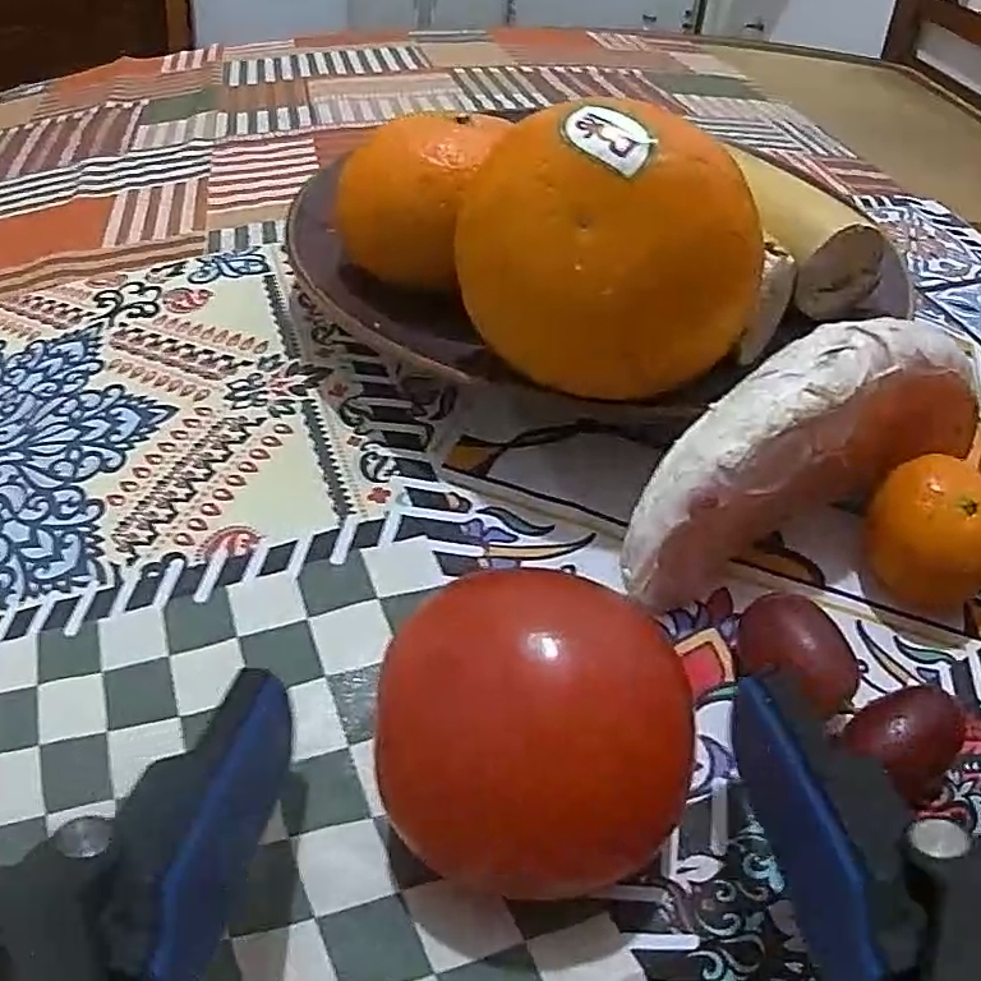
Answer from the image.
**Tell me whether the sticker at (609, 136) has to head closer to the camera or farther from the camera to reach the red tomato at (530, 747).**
closer

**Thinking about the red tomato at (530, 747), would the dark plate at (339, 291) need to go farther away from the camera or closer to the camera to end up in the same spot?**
closer

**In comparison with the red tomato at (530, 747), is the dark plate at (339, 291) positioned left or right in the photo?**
left

